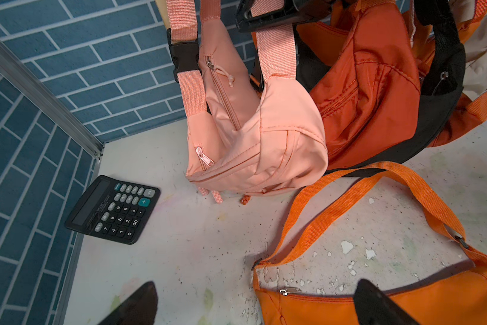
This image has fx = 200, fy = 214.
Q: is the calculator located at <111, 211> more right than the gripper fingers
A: no
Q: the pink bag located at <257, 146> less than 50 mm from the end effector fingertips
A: no
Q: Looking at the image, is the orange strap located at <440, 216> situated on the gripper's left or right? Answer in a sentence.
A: To grasp the orange strap located at <440, 216>, the jaws have to slide right.
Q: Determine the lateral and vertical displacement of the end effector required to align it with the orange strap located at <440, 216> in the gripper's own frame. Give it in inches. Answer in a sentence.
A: The in-plane displacement from the gripper axis to the orange strap located at <440, 216> amounts to 11 in right and 4 in down.
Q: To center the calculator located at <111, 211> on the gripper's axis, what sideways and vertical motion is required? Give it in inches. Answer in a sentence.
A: The alignment correction needed for the calculator located at <111, 211> in the gripper's frame is 12 in left and 7 in down.
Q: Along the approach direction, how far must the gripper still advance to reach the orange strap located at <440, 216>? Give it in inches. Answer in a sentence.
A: To be level with the orange strap located at <440, 216>, the gripper must still advance 7 in.
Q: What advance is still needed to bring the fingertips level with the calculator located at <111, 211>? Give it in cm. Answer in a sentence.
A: The fingertips would draw level with the calculator located at <111, 211> after a forward move of 27 cm.
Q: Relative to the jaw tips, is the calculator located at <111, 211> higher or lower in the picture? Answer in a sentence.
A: The calculator located at <111, 211> is higher in the picture.
